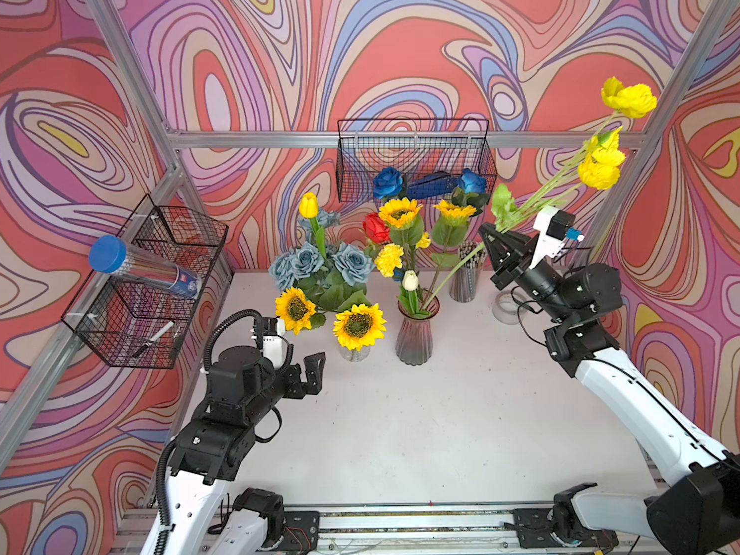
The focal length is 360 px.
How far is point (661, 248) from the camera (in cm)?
88.0
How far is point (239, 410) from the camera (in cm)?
49.5
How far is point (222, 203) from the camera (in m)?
1.063
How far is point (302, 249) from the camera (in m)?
0.749
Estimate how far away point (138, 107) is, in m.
0.821
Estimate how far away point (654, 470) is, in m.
0.848
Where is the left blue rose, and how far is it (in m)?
(387, 182), 0.755 m
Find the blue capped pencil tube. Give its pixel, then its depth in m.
(114, 255), 0.624 m
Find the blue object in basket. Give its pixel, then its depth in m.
(439, 183), 0.917 m
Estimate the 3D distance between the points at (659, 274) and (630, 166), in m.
0.301
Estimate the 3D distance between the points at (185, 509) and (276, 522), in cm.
27.9
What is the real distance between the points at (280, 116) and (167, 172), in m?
0.325
